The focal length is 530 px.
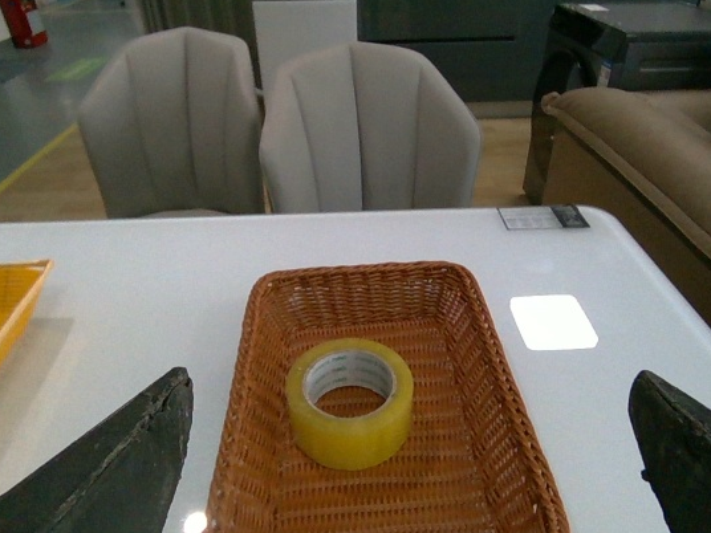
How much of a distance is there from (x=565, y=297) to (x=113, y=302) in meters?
0.583

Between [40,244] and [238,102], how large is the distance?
568 millimetres

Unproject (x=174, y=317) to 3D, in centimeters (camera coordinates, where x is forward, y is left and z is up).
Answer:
(65.4, 22.2, -6.3)

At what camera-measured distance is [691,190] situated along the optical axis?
1.066 m

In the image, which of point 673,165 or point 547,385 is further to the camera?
point 673,165

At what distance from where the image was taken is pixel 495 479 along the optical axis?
424 mm

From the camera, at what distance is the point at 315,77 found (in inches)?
40.58

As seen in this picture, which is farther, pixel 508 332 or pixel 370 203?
pixel 370 203

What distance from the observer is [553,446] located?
0.477 metres

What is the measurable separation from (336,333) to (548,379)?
23.4 centimetres

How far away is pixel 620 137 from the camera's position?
130.5 centimetres

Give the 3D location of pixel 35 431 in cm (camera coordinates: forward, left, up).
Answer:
(51.7, 31.2, -16.1)

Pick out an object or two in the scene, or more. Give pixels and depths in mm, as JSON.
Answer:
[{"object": "tape", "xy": [350, 403], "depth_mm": 513}, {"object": "basket", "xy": [475, 381], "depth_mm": 500}]

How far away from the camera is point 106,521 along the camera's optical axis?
7.3 cm

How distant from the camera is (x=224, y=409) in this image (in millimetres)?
527

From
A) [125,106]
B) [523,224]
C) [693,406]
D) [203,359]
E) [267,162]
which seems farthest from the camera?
[125,106]

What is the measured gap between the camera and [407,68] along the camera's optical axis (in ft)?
3.354

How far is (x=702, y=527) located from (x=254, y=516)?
0.380m
